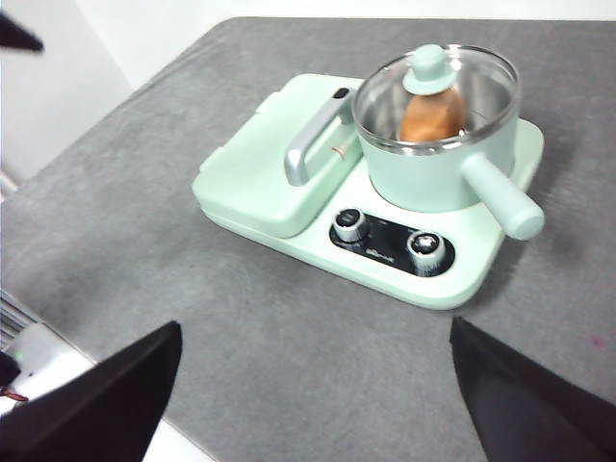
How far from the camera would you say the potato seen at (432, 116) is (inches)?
16.4 in
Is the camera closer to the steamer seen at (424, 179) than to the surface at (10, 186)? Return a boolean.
true
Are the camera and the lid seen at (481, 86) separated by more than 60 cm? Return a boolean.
false
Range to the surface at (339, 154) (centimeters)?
50.0 cm
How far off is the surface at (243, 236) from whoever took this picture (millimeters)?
540 mm
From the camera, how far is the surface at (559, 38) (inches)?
26.3 in
